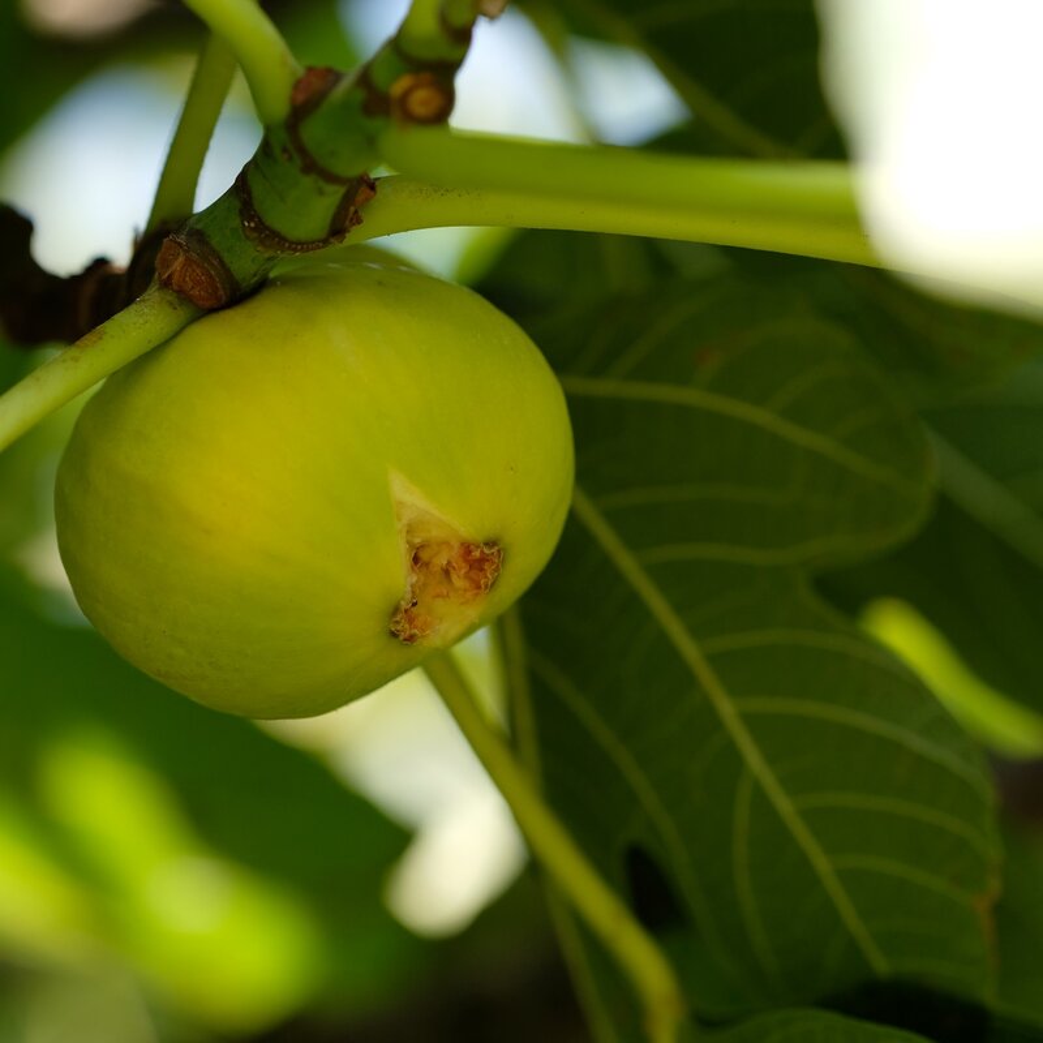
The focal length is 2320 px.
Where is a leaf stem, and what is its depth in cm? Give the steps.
Position in the image: (618, 193)
Endpoints: (387, 177), (857, 213)
Apparent size = √((857 - 387)² + (213 - 177)²) = 471 px
True size ≈ 3.7 cm
Distance = focal length × true size / apparent size = 2320 × 3.7 / 471 = 18.2 cm
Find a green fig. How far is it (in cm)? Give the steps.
Position in the image: (314, 486)
Endpoints: (76, 596), (553, 381)
Apparent size = √((553 - 76)² + (596 - 381)²) = 523 px
True size ≈ 4.7 cm
Distance = focal length × true size / apparent size = 2320 × 4.7 / 523 = 20.8 cm
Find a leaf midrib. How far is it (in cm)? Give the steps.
Position in the image: (729, 722)
Endpoints: (576, 488), (885, 973)
Apparent size = √((885 - 576)² + (973 - 488)²) = 575 px
True size ≈ 7.1 cm
Distance = focal length × true size / apparent size = 2320 × 7.1 / 575 = 28.6 cm
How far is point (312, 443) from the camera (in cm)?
20.3
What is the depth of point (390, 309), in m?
0.210
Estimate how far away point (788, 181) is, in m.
0.177
